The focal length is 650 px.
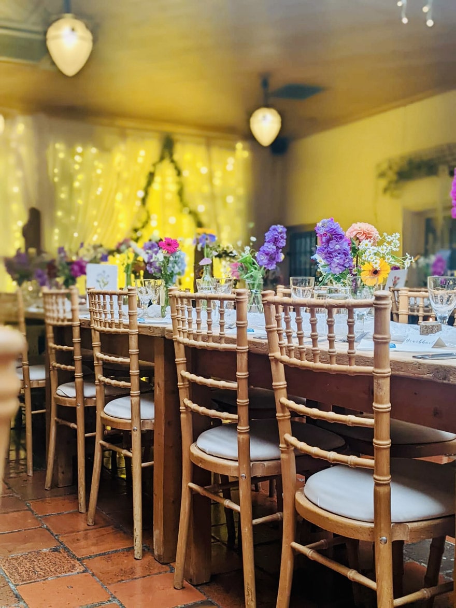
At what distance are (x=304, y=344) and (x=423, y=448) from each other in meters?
0.55

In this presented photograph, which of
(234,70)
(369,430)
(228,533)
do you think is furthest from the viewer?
(234,70)

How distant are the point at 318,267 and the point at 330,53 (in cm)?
290

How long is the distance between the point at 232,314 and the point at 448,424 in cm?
113

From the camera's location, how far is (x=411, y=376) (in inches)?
50.8

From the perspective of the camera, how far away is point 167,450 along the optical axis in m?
2.16

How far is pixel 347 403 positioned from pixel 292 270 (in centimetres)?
336

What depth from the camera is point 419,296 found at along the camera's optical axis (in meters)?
2.53

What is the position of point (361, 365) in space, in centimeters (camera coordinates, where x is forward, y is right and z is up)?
(137, 28, -13)

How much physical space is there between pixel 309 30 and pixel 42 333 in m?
2.67

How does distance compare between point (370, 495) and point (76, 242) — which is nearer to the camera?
point (370, 495)

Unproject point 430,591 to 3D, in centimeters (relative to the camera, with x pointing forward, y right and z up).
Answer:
(132, 41, -58)

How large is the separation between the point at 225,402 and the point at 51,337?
0.92 meters

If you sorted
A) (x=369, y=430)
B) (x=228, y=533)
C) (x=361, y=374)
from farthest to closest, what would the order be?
(x=228, y=533) > (x=369, y=430) > (x=361, y=374)

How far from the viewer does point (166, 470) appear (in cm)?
216

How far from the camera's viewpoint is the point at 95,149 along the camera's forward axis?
14.6 ft

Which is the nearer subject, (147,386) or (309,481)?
(309,481)

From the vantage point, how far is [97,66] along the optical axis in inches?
173

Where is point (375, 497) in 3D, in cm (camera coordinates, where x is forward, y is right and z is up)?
(129, 29, -38)

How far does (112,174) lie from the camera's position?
4.51m

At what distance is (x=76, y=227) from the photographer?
4262 millimetres

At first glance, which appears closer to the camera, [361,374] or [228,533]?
[361,374]

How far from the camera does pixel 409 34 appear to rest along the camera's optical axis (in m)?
4.21
